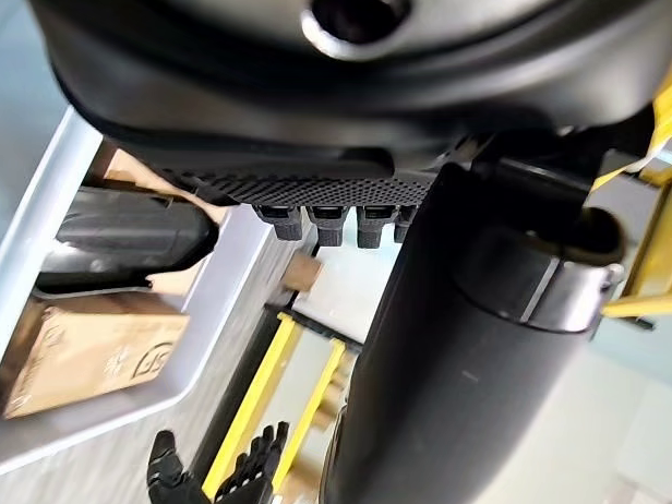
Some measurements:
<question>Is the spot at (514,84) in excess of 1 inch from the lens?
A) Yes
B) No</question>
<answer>A</answer>
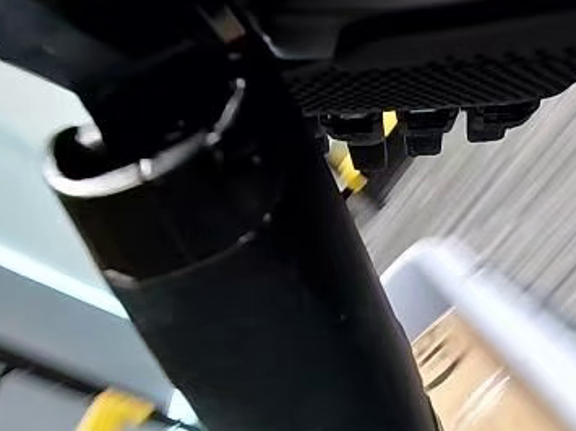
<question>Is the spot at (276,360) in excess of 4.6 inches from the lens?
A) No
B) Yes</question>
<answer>A</answer>
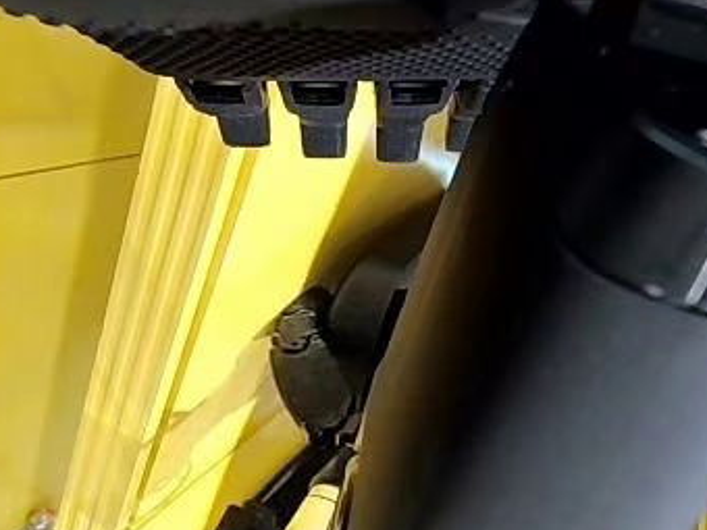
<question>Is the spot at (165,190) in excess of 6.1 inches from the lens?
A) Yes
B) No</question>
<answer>A</answer>
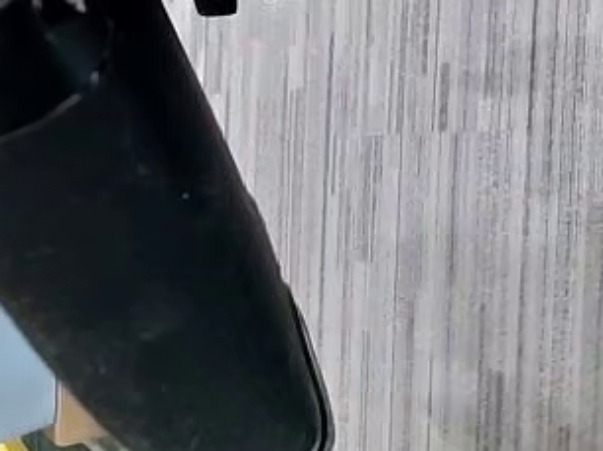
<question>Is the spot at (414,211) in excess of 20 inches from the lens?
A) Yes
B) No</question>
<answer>A</answer>
